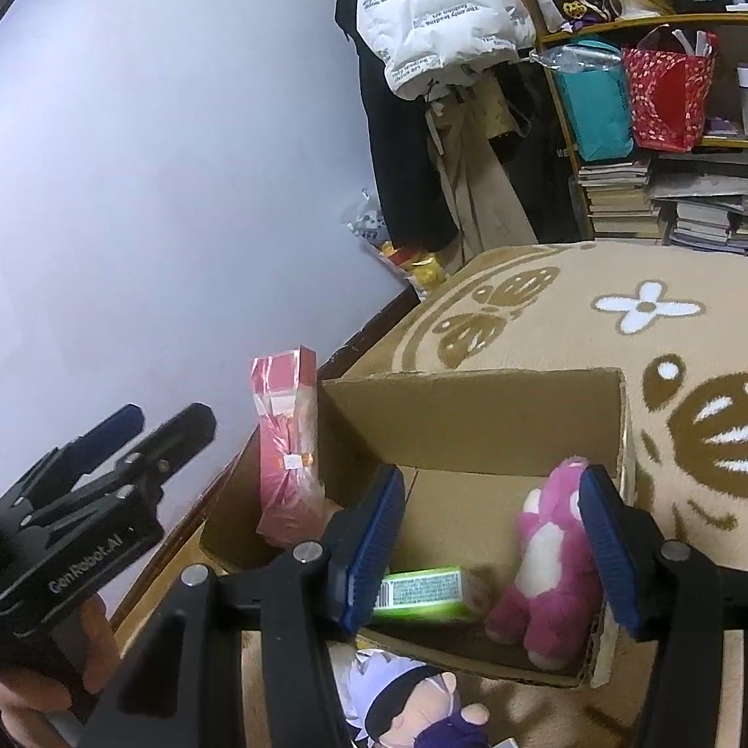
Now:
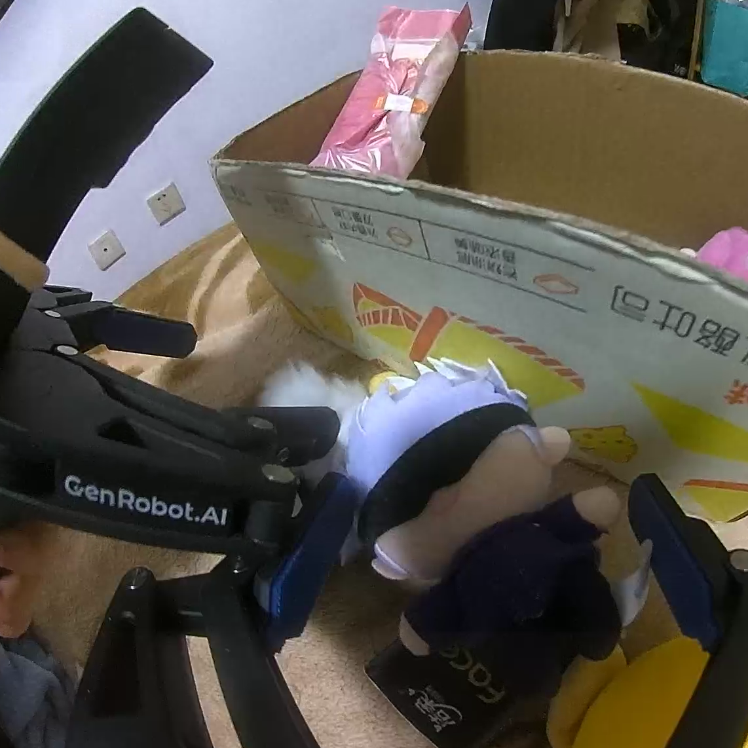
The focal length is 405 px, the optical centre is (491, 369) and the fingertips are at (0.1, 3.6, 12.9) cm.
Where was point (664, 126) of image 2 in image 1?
[475, 407]
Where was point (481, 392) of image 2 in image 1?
[402, 663]
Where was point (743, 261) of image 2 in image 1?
[566, 502]
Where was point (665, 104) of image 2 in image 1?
[467, 393]
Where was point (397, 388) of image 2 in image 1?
[362, 663]
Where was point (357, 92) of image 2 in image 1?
[265, 451]
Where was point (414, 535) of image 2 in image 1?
[392, 736]
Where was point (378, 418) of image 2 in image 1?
[356, 682]
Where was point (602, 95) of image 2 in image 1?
[424, 398]
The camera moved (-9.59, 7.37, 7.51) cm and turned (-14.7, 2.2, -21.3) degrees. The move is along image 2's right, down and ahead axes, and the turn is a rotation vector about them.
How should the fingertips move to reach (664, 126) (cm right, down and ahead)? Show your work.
Same point in image 1: (475, 407)
Lens distortion: too large to triangulate
Depth by eye ≈ 15.6 cm
Right of the camera ≈ 8.3 cm
Down from the camera ≈ -11.7 cm
From the fingertips = (right, down, depth) - fingertips = (8.3, -11.7, 15.6) - (0.1, 3.6, 12.9) = (8.2, -15.3, 2.7) cm
Between the fingers? no
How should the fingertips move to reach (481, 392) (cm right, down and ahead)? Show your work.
Same point in image 1: (402, 663)
Lens distortion: too large to triangulate
Depth by eye ≈ 12.1 cm
Right of the camera = (x - centre x) × depth / focal length = (481 - 491) × 12.1 / 405 = -0.3 cm
Down from the camera = (y - centre y) × depth / focal length = (392 - 369) × 12.1 / 405 = 0.7 cm
From the fingertips = (right, down, depth) - fingertips = (-0.3, 0.7, 12.1) - (0.1, 3.6, 12.9) = (-0.4, -2.9, -0.8) cm
Between the fingers? no
